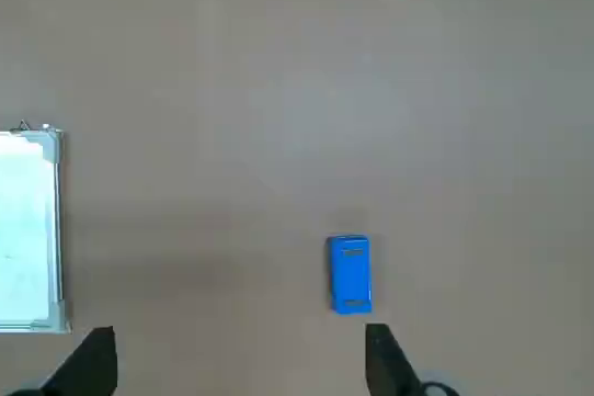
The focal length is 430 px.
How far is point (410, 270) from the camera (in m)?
0.635
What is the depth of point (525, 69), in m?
0.620
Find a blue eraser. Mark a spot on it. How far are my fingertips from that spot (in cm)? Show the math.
Where the fingertips would meet: at (244, 327), depth ~ 15.6 cm
Blue eraser: at (350, 256), depth ~ 60.0 cm
Ahead = object depth - fingertip depth = 60.0 - 15.6 = 44.4 cm
Right of the fingertips ~ 12.5 cm
Down from the fingertips ~ 5.5 cm
Distance = sqrt(ahead**2 + right**2 + down**2) = sqrt(44.4**2 + 12.5**2 + 5.5**2) = 46.5 cm
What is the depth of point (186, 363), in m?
0.638
